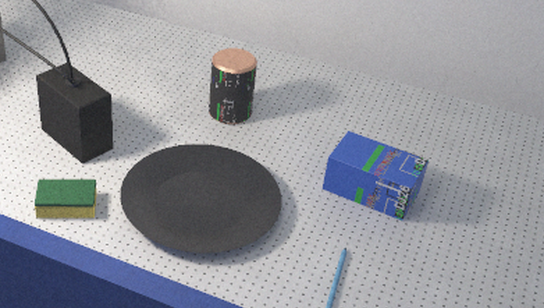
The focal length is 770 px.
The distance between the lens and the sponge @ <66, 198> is 108.8 cm.
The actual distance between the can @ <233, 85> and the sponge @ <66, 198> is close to 33.9 cm.
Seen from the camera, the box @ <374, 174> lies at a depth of 114.9 cm.
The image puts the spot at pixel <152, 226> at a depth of 108.9 cm.
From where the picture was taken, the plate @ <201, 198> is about 115.8 cm away.
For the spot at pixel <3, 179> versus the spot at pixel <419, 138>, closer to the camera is the spot at pixel <3, 179>.
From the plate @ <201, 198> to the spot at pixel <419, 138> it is 40.3 cm.
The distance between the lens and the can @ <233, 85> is 126.1 cm.
